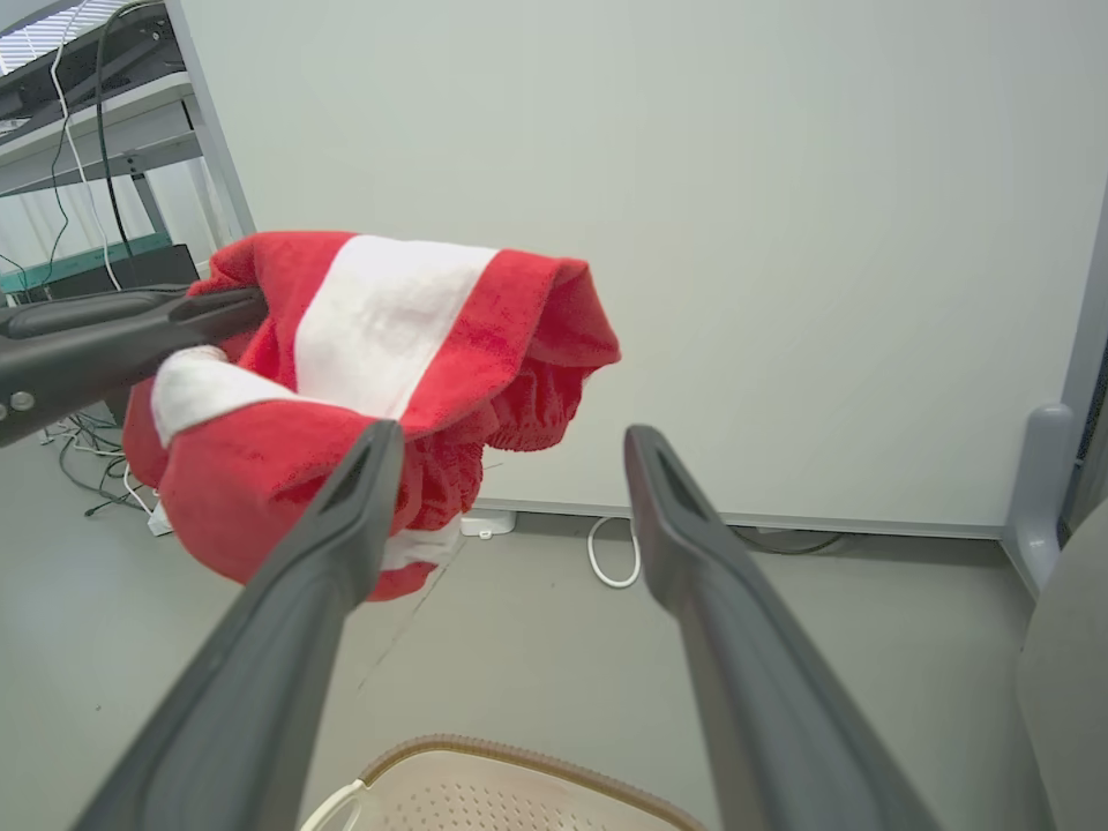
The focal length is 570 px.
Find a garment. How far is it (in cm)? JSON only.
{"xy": [438, 336], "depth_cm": 13.2}
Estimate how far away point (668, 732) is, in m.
0.59
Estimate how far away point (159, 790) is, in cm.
5.0
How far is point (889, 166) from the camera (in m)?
0.53
